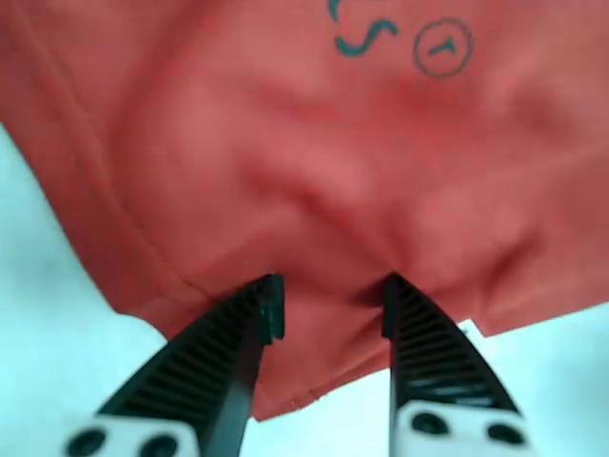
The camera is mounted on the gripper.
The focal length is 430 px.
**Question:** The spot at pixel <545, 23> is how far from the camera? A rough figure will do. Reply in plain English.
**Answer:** Seen from the camera, the spot at pixel <545, 23> lies at a depth of 11 centimetres.

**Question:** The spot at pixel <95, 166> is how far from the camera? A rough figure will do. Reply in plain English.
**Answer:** Seen from the camera, the spot at pixel <95, 166> lies at a depth of 11 centimetres.

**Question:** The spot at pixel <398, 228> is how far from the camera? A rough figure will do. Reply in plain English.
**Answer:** Seen from the camera, the spot at pixel <398, 228> lies at a depth of 13 centimetres.

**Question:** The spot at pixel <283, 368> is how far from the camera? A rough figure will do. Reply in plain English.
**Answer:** Seen from the camera, the spot at pixel <283, 368> lies at a depth of 14 centimetres.

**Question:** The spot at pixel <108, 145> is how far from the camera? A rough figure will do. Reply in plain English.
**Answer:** Seen from the camera, the spot at pixel <108, 145> lies at a depth of 11 centimetres.

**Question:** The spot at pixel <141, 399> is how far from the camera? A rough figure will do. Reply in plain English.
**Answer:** Seen from the camera, the spot at pixel <141, 399> lies at a depth of 8 centimetres.

